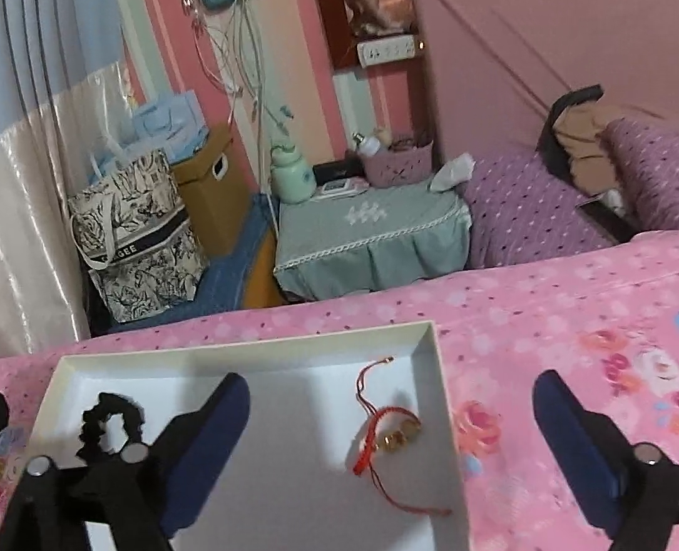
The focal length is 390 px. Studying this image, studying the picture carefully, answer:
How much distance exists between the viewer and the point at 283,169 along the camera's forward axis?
997 mm

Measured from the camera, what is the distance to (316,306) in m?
0.299

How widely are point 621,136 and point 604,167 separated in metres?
0.087

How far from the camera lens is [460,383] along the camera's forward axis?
0.225 metres

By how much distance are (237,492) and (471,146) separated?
909mm

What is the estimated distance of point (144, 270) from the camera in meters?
0.752

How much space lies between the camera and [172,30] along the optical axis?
0.807m

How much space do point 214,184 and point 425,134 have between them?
1.892ft

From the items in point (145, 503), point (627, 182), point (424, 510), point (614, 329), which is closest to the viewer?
point (145, 503)

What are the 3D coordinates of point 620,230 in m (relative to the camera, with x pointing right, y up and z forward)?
(0.559, 0.089, 0.620)

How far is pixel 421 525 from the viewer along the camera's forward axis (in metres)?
0.171

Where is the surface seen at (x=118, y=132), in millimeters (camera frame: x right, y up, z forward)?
(-651, 398, 927)

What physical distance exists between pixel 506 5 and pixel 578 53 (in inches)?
9.27

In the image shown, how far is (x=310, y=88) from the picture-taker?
3.093 feet

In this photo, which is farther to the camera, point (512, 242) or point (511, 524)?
point (512, 242)

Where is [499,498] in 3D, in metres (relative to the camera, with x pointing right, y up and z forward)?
(0.080, -0.119, 0.166)

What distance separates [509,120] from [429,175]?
0.853 feet

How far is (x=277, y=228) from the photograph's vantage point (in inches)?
39.74

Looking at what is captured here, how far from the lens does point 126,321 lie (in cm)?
80.6

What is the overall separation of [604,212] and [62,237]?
1.062 m

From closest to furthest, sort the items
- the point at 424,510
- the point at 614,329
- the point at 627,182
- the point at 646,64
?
1. the point at 424,510
2. the point at 614,329
3. the point at 627,182
4. the point at 646,64

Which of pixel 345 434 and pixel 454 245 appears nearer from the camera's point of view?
pixel 345 434
